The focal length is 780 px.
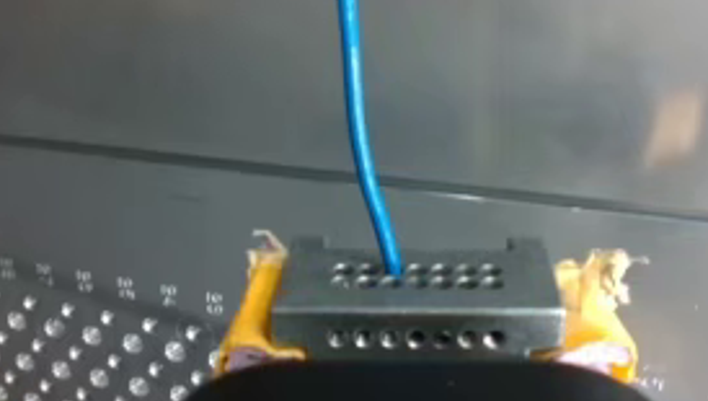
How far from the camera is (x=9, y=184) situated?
326 mm

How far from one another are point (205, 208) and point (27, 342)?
122 millimetres

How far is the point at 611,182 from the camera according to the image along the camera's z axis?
0.222m

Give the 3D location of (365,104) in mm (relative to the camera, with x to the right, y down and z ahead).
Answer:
(4, -30, 249)

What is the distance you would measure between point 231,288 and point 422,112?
10.3cm

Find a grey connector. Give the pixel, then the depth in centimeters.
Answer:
(412, 293), 11.2 centimeters

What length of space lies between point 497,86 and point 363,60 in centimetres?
4.3

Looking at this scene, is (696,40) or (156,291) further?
(156,291)

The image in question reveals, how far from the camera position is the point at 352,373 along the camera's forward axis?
3.39 inches

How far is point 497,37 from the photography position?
0.740 ft

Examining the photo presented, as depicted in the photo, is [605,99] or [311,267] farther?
[605,99]

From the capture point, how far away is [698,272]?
0.713 ft

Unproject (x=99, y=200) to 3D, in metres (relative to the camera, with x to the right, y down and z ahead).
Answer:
(-0.097, 0.000, 0.308)

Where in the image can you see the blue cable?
(357, 112)

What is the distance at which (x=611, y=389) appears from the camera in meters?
0.083

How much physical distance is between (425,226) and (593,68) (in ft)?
0.237

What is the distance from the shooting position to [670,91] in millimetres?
209

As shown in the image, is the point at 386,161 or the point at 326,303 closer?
the point at 326,303

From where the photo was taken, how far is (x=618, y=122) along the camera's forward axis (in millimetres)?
217
